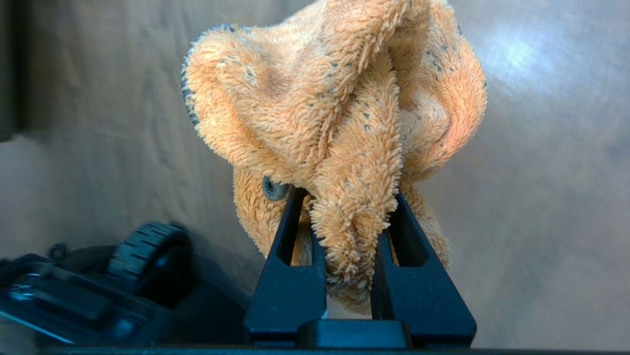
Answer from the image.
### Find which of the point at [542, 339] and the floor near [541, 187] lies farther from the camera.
The point at [542, 339], it's more distant.

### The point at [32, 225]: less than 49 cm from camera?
no

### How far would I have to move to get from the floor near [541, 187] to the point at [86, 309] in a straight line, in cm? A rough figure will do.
My estimate is 54 cm.

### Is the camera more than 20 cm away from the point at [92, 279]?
yes

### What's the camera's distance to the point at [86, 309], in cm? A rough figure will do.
Roughly 36 cm.

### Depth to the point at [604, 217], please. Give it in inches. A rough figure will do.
About 14 in from the camera.

